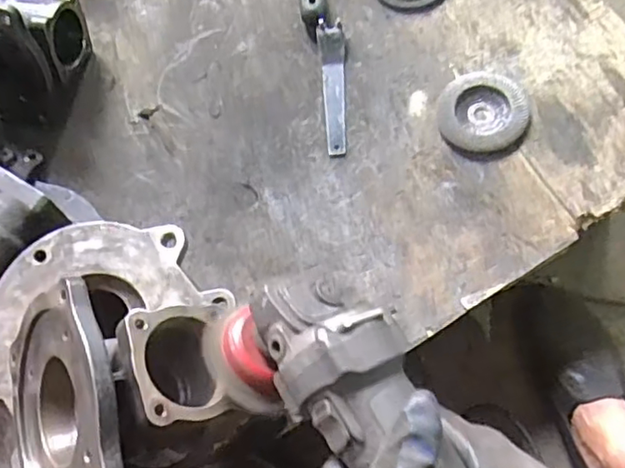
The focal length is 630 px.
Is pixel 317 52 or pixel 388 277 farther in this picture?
pixel 317 52

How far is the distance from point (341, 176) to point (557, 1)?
337mm

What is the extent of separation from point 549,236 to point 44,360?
475 mm

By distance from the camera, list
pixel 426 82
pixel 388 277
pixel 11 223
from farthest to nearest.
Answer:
pixel 426 82, pixel 388 277, pixel 11 223

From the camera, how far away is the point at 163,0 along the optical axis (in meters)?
0.782

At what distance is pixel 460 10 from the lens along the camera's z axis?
2.455 ft

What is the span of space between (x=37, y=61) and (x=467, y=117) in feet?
1.531

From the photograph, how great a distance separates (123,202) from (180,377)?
0.280 metres

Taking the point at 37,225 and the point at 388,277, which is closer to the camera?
the point at 37,225

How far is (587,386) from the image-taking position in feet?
2.201

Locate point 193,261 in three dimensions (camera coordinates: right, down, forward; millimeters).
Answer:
(-127, 29, 671)

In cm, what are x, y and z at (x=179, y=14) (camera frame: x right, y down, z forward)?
(-16.4, -27.2, 77.4)

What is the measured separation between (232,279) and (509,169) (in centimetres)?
31.8

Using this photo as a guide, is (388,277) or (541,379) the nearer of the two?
(388,277)

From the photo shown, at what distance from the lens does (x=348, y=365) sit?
341 millimetres

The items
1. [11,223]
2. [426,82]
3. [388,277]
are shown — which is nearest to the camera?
[11,223]

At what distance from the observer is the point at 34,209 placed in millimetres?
586

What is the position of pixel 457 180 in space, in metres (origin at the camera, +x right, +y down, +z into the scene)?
(0.157, -0.058, 0.674)

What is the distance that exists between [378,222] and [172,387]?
0.295 meters

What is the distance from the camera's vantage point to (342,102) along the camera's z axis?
718 mm

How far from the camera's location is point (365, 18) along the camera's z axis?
75.6cm

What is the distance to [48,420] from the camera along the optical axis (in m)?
0.438

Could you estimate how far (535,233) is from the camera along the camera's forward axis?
2.085 ft
